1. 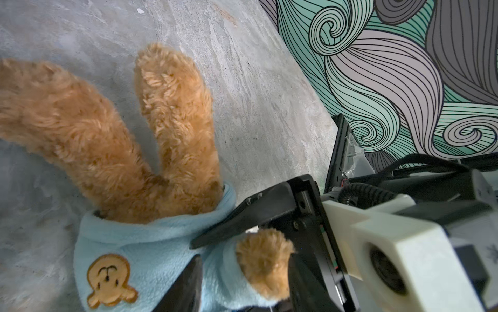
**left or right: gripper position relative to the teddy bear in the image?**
right

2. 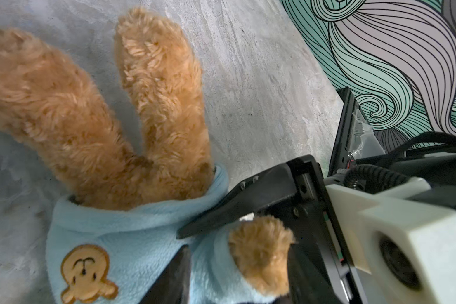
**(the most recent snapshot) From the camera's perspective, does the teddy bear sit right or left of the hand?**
left

